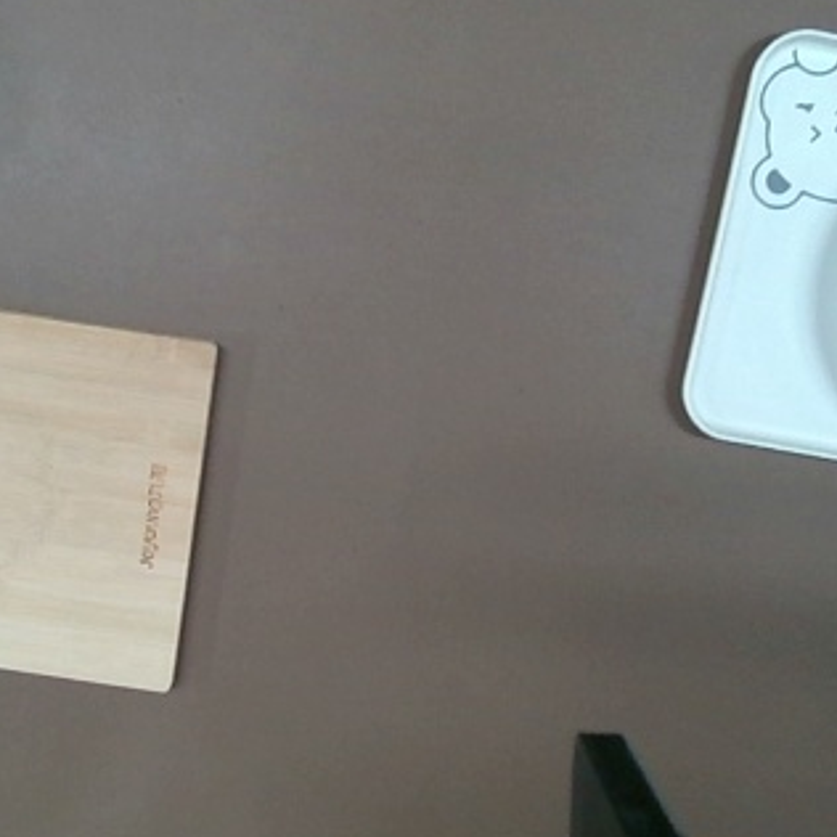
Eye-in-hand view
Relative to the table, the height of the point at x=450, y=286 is 0 centimeters.
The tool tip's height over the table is 52 centimeters.
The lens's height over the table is 68 centimeters.
